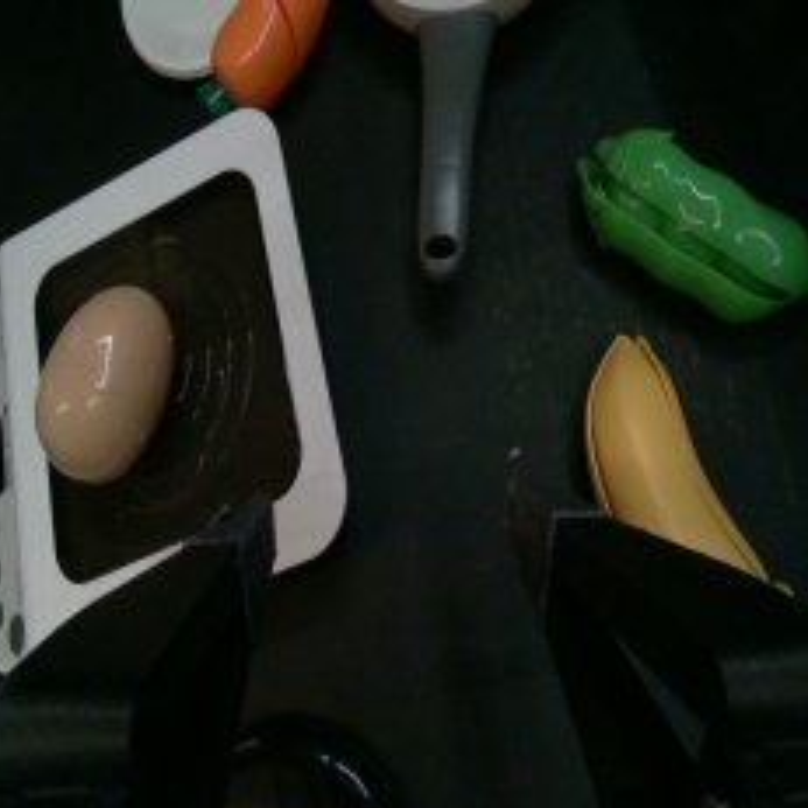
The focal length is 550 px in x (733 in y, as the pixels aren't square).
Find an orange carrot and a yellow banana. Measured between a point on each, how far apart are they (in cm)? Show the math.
Orange carrot: pixel (271, 36), depth ≈ 24.2 cm
Yellow banana: pixel (662, 456), depth ≈ 17.6 cm
Difference across the image ≈ 19.6 cm
Depth difference = 24.2 − 17.6 = 6.6 cm
Distance = √(difference across the image² + depth difference²) = √(19.6² + 6.6²) = 20.7 cm
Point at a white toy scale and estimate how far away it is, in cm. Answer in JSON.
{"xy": [61, 267], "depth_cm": 24.5}
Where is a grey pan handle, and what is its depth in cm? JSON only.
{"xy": [449, 159], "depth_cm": 21.4}
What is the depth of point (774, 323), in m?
0.201
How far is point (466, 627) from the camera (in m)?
0.209
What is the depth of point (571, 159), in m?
0.231
